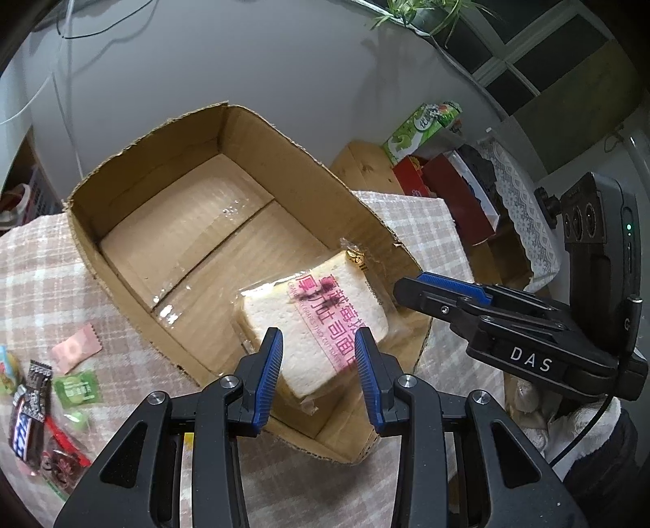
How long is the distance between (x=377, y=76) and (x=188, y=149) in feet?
1.933

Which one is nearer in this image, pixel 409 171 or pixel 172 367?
pixel 172 367

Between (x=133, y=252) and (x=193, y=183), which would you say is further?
(x=193, y=183)

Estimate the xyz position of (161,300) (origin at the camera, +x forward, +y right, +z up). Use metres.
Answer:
(0.156, -0.116, -0.023)

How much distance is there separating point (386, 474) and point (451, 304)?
0.656ft

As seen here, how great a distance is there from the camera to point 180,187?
0.190 metres

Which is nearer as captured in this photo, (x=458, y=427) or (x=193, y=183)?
(x=458, y=427)

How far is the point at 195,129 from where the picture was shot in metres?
0.168

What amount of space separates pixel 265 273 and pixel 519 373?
0.188 metres

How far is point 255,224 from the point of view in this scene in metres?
0.215

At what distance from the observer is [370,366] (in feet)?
0.291

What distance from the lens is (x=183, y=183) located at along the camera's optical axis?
7.59 inches

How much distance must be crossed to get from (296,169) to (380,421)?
0.642 feet

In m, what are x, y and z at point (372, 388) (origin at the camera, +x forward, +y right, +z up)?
(0.078, 0.018, -0.041)

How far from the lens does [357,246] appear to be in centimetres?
22.6

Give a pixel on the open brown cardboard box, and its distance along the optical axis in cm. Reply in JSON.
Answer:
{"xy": [122, 203], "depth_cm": 14.6}

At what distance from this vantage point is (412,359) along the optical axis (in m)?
0.171

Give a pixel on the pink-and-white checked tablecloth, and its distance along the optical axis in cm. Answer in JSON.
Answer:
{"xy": [410, 219], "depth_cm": 32.8}

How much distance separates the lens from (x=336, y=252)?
0.780 ft
